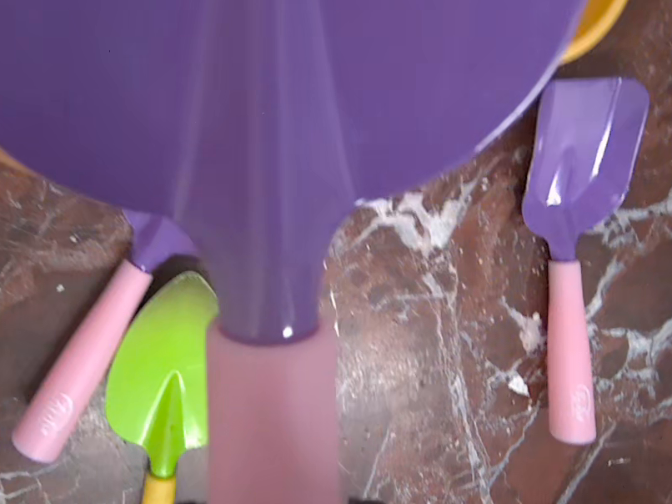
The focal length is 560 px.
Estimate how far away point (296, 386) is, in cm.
7.0
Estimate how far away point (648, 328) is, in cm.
37.3
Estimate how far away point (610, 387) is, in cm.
37.5
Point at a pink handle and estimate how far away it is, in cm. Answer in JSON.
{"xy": [79, 368], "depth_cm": 28.1}
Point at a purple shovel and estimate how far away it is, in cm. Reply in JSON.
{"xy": [591, 110], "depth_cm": 31.8}
